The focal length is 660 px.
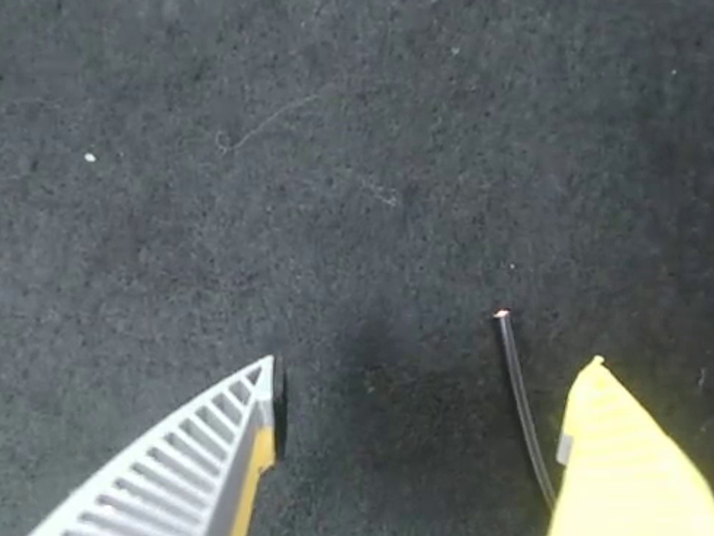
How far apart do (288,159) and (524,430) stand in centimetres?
7.7

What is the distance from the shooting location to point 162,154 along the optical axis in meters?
0.144

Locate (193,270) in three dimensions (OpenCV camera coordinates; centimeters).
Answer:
(-3.6, 0.1, 14.4)

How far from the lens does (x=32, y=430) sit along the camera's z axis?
14.3 cm

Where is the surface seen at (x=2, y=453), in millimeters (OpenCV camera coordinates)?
(-79, 41, 143)

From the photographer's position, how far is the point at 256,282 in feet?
0.474

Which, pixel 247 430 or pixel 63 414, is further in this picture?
pixel 63 414

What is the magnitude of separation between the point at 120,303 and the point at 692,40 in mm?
135

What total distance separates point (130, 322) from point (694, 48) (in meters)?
0.135

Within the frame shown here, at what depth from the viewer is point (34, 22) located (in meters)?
0.144

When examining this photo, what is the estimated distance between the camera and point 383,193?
0.476 ft

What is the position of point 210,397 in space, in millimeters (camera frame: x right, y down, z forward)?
(-24, 21, 108)

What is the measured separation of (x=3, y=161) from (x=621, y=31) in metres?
0.137

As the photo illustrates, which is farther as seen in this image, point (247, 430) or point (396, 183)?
point (396, 183)

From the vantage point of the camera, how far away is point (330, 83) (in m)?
0.145

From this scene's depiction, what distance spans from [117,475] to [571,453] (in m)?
0.065

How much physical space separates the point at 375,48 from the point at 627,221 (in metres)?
0.065

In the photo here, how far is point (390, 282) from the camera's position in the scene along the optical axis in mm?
145

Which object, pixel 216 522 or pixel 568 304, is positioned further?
pixel 568 304

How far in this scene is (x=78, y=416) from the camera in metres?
0.144

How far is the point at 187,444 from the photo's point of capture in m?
0.097
